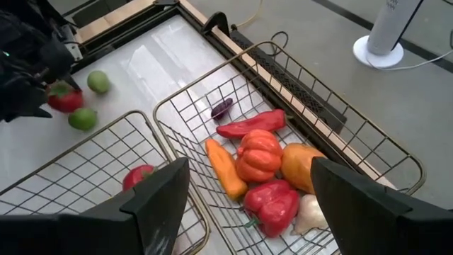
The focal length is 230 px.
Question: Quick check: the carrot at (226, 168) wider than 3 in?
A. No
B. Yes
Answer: A

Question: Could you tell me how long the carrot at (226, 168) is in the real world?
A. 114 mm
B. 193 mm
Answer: A

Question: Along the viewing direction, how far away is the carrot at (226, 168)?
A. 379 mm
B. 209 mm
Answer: A

